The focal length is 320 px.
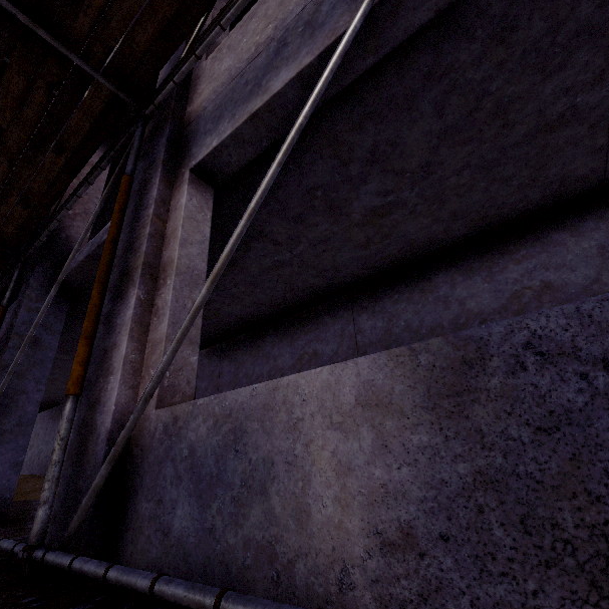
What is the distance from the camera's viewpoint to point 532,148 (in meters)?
3.61

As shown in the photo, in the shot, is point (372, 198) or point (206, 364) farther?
point (206, 364)

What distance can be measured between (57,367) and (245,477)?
11000mm

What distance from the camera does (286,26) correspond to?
2.77m

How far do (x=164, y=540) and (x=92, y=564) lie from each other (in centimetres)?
34

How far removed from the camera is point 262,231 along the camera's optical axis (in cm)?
465

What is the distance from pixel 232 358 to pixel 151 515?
6.40 meters

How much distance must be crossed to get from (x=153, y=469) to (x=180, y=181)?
2509mm

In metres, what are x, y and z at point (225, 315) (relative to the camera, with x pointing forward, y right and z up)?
(7.10, -1.74, -0.25)

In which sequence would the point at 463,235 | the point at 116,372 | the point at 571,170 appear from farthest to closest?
1. the point at 463,235
2. the point at 571,170
3. the point at 116,372

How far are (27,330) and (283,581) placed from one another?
5.94 meters

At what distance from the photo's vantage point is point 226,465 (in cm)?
155

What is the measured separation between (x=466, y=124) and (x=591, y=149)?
167 cm

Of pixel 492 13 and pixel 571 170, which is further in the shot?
pixel 571 170

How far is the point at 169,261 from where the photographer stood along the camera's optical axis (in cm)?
271

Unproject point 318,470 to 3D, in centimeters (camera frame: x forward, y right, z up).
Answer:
(123, 6, -64)

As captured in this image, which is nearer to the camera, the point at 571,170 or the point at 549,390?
the point at 549,390

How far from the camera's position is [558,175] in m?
3.97

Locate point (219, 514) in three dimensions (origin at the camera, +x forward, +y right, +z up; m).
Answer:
(1.47, -0.39, -0.97)

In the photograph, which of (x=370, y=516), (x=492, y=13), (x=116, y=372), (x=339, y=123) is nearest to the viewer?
(x=370, y=516)

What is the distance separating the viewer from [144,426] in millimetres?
2112

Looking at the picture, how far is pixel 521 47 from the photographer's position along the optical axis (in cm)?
271

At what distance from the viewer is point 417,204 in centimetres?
431
